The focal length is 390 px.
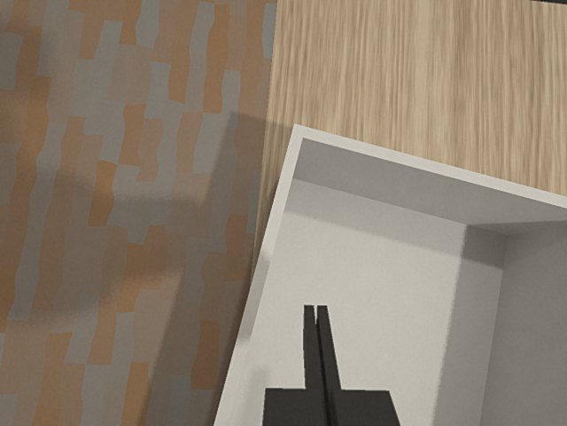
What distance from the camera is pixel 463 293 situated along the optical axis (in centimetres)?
26.4

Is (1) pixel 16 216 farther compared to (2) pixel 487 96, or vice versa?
(2) pixel 487 96

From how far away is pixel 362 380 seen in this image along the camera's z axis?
251mm

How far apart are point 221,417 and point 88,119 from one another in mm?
215

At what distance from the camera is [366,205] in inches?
10.64

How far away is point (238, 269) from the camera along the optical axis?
0.856 feet

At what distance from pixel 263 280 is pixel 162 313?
0.347ft

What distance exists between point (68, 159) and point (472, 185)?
0.253 m

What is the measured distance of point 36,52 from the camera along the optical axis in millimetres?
278

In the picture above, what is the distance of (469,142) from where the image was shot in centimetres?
28.6

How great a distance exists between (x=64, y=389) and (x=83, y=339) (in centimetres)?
3.1

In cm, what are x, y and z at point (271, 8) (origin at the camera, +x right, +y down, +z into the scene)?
(-0.9, -15.4, 29.5)

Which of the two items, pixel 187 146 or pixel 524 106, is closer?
pixel 187 146

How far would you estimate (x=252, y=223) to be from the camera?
10.50 inches

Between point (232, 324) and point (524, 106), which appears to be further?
point (524, 106)

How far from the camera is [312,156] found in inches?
8.56

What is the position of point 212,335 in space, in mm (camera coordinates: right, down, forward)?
(-46, 79, 253)
